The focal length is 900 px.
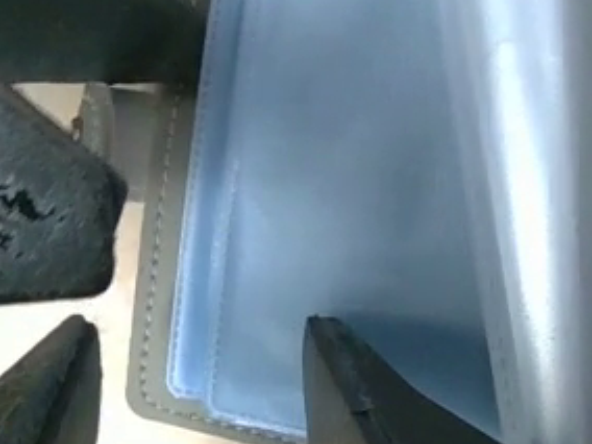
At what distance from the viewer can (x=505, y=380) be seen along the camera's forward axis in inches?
4.68

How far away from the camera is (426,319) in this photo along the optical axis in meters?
0.146

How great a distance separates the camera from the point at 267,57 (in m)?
0.156

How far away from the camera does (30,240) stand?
7.7 centimetres

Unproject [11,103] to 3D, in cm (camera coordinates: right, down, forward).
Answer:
(-2.4, -1.0, 7.4)

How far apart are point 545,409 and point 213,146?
75 mm

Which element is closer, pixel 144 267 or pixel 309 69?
pixel 309 69

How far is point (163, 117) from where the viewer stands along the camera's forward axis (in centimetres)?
17.1

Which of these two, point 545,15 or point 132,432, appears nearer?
point 545,15

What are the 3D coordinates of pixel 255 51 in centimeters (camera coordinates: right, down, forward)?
(-0.7, -3.0, 15.7)

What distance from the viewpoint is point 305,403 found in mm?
152

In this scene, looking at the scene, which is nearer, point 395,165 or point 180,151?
point 395,165

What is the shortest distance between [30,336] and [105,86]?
0.179ft

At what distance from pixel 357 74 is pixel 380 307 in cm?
3.9

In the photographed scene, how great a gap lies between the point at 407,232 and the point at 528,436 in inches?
1.68

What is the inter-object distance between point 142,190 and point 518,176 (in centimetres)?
8.3

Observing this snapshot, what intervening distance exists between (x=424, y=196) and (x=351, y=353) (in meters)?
0.033

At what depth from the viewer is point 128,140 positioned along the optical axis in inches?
6.85

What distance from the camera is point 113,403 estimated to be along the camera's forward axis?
0.178 m

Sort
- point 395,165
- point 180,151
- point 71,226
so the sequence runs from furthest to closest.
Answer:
point 180,151 > point 395,165 > point 71,226

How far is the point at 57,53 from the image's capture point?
0.530 ft

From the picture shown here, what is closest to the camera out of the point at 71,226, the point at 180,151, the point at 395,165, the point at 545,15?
the point at 71,226

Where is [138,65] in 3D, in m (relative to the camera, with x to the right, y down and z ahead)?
(-0.029, -0.029, 0.163)
